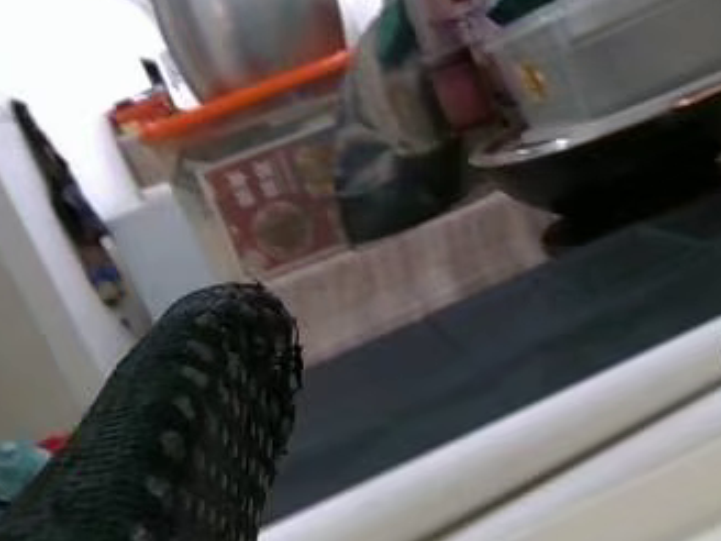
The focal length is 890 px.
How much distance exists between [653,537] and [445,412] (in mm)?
263

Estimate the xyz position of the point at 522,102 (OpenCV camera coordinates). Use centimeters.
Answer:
(20.7, -21.2, 110.8)

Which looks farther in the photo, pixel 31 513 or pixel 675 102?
pixel 675 102

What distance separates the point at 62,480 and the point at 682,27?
3.099 feet

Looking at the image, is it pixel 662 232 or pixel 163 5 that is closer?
pixel 662 232

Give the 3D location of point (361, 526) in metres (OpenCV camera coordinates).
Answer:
(0.002, 0.112, 0.385)

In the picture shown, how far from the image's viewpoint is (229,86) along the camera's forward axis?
4.429 feet

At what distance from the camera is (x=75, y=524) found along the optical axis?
0.063 metres

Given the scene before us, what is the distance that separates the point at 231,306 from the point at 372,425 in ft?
1.817

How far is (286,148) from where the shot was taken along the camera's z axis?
128.8 centimetres

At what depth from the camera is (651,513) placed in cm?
35.5

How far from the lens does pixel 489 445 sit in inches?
15.60

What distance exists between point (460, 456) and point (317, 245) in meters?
0.941

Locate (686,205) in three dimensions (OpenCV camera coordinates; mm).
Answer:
(313, -61, 819)

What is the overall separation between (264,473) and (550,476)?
12.84 inches

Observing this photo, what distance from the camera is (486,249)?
128.3cm

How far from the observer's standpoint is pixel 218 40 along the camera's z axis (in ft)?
4.376

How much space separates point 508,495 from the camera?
0.393 meters

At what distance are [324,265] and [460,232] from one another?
205 millimetres

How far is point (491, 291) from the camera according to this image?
81.5cm

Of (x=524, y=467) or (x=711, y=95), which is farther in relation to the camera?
(x=711, y=95)

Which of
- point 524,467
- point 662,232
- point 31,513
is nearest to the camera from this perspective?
point 31,513

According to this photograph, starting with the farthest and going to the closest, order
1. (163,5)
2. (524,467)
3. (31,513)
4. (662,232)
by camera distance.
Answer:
(163,5) → (662,232) → (524,467) → (31,513)
